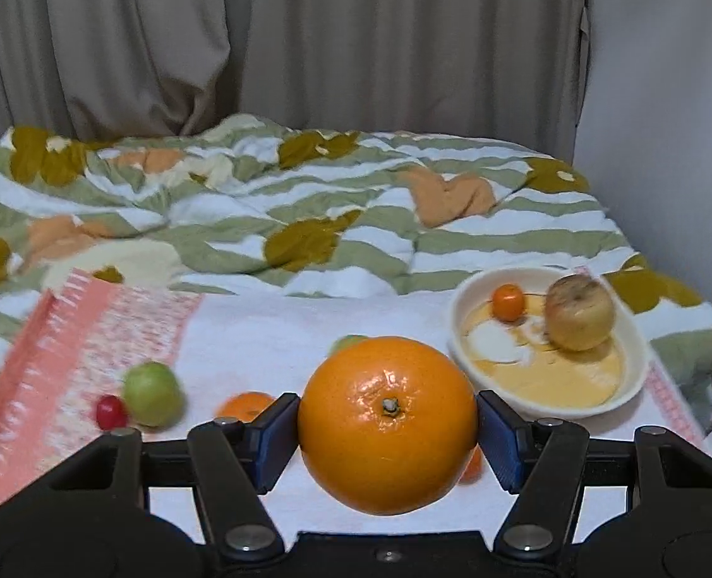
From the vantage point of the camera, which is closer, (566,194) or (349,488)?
(349,488)

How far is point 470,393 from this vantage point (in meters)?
0.138

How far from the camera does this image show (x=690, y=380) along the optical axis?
583 mm

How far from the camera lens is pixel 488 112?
1503mm

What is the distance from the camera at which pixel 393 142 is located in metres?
1.316

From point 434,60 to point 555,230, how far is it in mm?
759

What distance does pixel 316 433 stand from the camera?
0.132 metres

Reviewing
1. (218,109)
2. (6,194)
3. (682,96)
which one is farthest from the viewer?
(218,109)

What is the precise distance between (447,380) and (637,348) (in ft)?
1.187

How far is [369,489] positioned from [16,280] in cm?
97.9

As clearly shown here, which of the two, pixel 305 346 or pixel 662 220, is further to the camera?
pixel 662 220

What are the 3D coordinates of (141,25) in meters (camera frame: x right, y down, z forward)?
(-0.640, -0.768, 1.125)

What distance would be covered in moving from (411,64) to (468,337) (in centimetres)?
119.3

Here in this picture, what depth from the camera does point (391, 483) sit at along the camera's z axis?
12.3 cm

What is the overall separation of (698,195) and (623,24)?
21.62 inches

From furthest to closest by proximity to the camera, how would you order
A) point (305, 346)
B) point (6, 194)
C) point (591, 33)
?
point (591, 33) → point (6, 194) → point (305, 346)

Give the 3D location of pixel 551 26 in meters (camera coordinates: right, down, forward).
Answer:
(0.615, -0.853, 1.257)

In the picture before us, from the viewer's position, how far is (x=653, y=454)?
0.079m

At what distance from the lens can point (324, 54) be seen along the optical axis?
53.40 inches

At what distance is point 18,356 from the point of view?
15.48 inches

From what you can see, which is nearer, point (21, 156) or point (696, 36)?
point (696, 36)

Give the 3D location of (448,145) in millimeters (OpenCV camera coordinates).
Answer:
(266, -422, 1322)

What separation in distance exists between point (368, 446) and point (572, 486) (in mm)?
63
